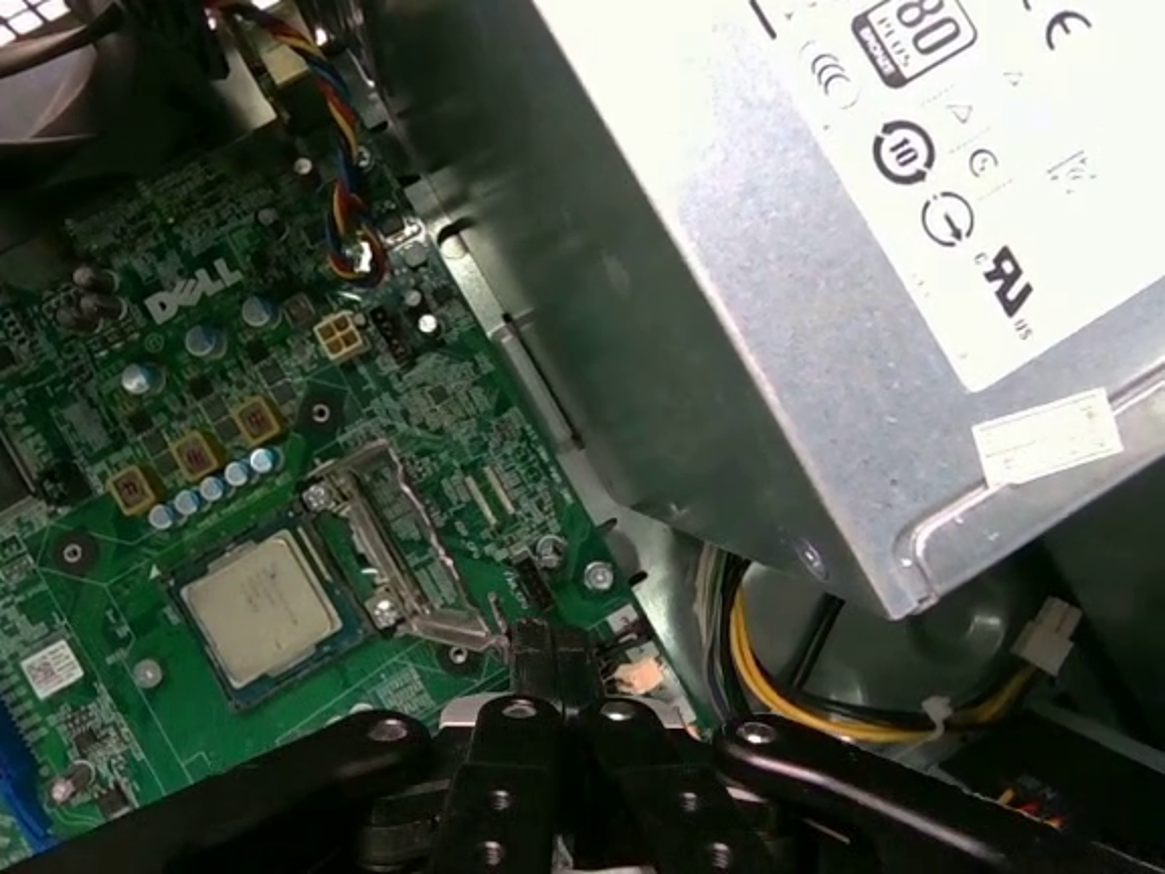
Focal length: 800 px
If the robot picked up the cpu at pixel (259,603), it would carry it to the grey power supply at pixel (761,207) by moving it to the right in the frame.
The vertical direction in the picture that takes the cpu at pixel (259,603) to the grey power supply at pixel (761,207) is up.
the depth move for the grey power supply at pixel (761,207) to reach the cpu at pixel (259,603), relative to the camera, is farther
